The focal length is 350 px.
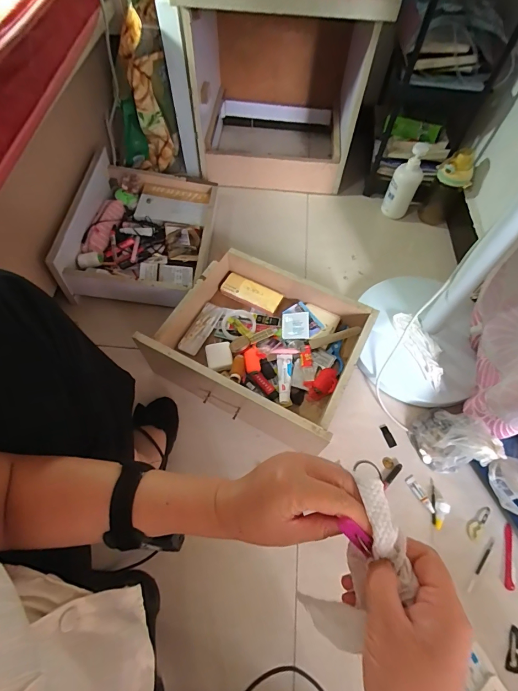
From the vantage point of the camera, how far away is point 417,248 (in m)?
1.023

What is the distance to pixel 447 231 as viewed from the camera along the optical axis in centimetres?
99.5

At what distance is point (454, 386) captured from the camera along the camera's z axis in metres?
0.717

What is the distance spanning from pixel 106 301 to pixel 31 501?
2.020 feet

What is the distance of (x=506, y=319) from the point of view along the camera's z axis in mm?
628

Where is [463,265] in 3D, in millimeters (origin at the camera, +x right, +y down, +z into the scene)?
(356, -139, 605)

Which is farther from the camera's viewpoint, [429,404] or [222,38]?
[222,38]

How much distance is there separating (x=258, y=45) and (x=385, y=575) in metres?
1.242

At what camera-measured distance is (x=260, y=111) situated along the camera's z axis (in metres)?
1.148

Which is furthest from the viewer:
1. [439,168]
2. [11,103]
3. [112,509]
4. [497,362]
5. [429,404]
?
[439,168]

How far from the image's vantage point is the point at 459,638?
20.9 cm

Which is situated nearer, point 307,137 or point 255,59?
point 255,59

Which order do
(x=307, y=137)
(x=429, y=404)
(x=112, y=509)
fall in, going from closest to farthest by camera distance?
(x=112, y=509)
(x=429, y=404)
(x=307, y=137)

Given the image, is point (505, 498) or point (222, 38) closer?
point (505, 498)

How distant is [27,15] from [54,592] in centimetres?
83.9

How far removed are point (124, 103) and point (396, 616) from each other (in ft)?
3.669

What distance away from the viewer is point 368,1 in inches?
26.41

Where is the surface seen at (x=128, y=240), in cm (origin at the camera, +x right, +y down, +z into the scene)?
(-32.7, -26.3, 87.0)

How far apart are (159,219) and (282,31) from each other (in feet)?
2.025

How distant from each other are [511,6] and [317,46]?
0.482 meters

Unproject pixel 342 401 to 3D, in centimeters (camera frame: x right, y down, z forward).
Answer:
(18.4, 12.5, 76.7)

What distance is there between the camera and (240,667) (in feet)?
1.774

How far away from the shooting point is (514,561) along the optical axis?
2.034ft
